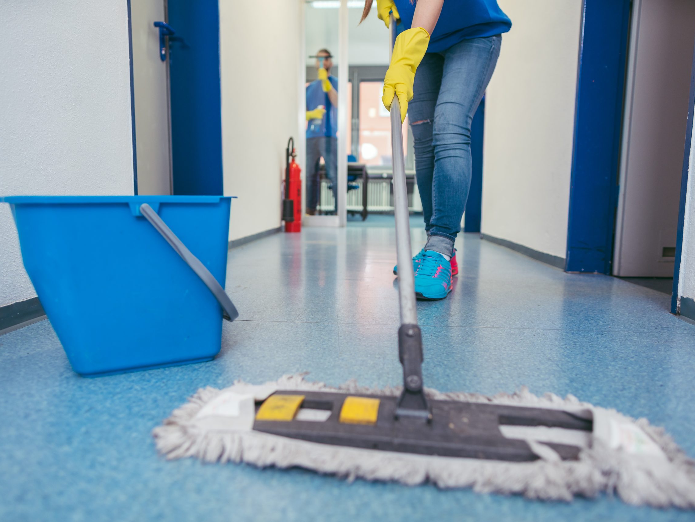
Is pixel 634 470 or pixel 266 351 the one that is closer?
pixel 634 470

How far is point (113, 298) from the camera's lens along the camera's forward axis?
0.64 metres

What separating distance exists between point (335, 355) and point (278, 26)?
3458 mm

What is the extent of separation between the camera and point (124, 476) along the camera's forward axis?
432mm

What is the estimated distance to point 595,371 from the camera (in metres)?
0.73

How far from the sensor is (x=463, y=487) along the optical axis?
43 cm

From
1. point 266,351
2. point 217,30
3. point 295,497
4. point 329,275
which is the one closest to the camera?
point 295,497

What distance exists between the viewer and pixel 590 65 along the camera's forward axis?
5.39 feet

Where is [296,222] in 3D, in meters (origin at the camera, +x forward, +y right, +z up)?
(3.75, -0.41, 0.31)

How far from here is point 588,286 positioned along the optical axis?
4.87 feet

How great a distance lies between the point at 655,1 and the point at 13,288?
1971mm

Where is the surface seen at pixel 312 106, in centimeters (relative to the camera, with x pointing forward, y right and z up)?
(454, -34, 149)

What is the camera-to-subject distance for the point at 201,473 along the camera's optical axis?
44 centimetres

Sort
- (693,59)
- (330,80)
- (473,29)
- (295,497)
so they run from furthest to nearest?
(330,80) > (473,29) > (693,59) > (295,497)

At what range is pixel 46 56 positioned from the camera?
37.4 inches

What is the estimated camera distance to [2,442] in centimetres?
48

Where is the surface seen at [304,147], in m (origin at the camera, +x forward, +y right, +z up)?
(4.46, -0.41, 1.07)

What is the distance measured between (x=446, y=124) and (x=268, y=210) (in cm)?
232

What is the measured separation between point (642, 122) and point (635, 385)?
127 centimetres

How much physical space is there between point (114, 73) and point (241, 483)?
1117mm

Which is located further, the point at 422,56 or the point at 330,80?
the point at 330,80

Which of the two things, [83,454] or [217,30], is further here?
[217,30]

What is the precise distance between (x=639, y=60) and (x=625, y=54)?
0.19 ft
